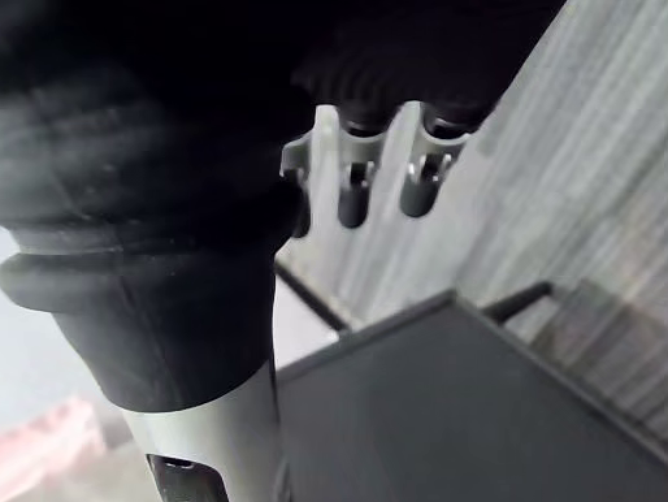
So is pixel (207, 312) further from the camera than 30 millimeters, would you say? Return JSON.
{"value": true}

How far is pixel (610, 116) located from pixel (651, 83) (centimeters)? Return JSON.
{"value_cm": 5.5}

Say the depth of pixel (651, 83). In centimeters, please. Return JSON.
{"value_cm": 51.2}

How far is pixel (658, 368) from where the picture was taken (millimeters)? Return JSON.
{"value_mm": 587}

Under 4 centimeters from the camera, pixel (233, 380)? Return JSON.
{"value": false}

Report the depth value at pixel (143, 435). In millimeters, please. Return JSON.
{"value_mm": 69}

